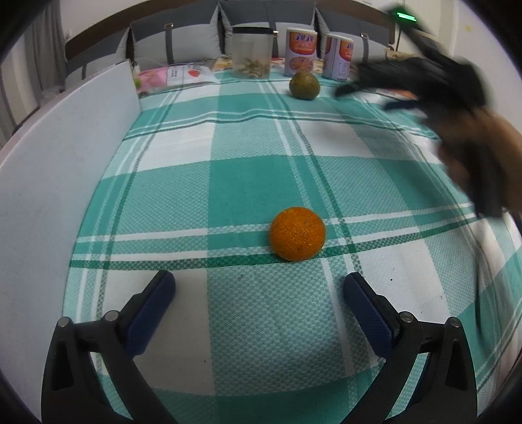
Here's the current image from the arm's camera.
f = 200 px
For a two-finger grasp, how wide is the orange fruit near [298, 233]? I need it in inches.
1.3

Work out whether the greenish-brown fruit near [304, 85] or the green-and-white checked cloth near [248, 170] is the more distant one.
greenish-brown fruit

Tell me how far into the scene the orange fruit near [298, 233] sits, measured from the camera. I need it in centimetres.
10.5

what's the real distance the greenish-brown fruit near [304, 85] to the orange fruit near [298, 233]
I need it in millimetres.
254

